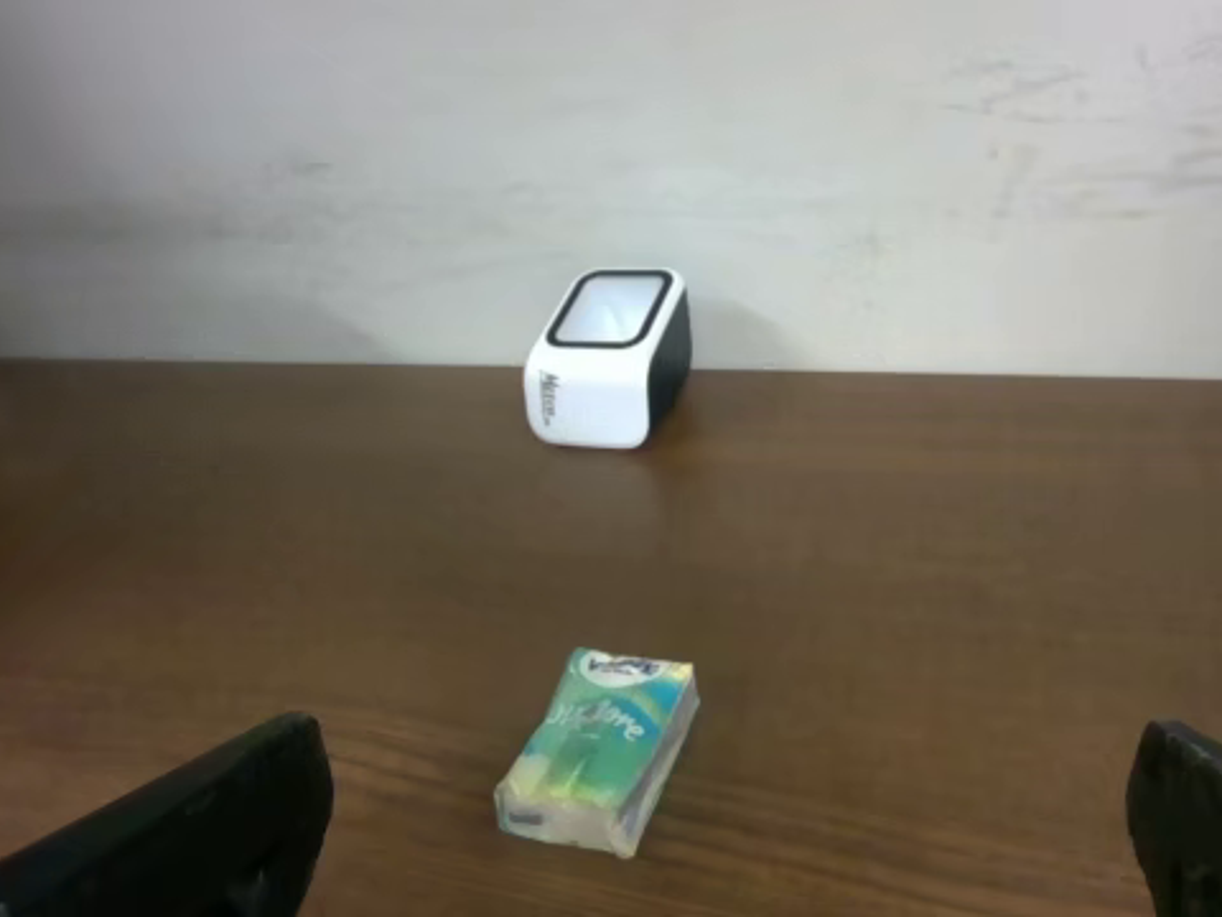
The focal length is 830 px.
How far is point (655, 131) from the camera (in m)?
0.589
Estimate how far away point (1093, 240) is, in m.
0.546
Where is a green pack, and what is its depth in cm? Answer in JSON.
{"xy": [576, 790], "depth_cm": 27.6}
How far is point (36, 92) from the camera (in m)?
0.717
